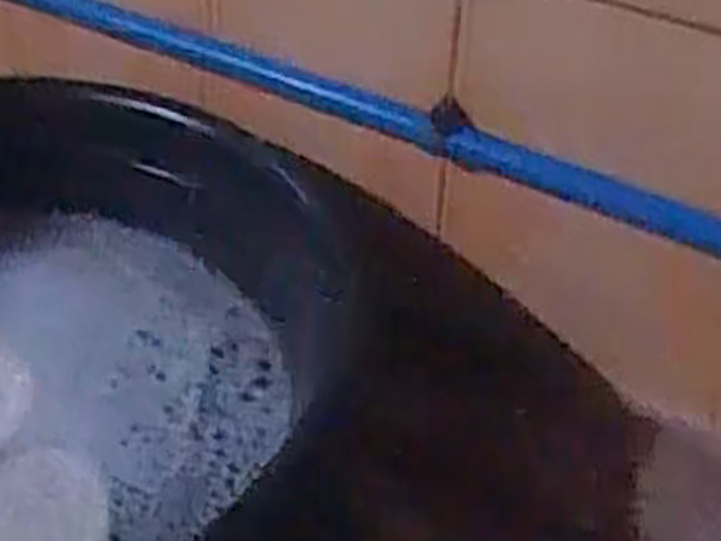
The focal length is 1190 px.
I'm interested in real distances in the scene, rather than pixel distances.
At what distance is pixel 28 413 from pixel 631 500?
1.271 feet

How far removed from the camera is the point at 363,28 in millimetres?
790

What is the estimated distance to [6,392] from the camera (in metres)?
0.71

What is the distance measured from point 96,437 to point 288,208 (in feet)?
0.67

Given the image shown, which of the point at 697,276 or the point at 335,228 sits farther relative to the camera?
the point at 335,228

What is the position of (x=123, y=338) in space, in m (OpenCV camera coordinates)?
(-0.151, 0.043, 0.758)

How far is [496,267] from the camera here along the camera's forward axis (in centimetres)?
77.4

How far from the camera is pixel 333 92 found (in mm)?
754

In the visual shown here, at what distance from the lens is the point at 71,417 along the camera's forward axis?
0.71 meters

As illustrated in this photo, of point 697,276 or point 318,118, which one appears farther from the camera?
point 318,118

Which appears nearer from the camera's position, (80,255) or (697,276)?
(697,276)

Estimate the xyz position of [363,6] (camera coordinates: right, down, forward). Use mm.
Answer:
(2, -172, 767)

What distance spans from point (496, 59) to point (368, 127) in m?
0.09

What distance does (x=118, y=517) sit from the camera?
25.65 inches

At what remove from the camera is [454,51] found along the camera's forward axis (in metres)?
0.78

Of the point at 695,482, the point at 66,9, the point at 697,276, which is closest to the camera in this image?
the point at 697,276

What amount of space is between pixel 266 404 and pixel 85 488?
0.377 feet

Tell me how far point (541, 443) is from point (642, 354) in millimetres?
97

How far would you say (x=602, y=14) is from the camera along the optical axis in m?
0.66

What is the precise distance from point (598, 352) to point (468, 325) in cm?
8.5

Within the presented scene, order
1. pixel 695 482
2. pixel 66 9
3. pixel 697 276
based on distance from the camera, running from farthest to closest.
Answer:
1. pixel 66 9
2. pixel 695 482
3. pixel 697 276

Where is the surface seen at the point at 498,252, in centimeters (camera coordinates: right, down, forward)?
(8.7, -1.2, 76.7)

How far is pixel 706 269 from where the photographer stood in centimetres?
69.5
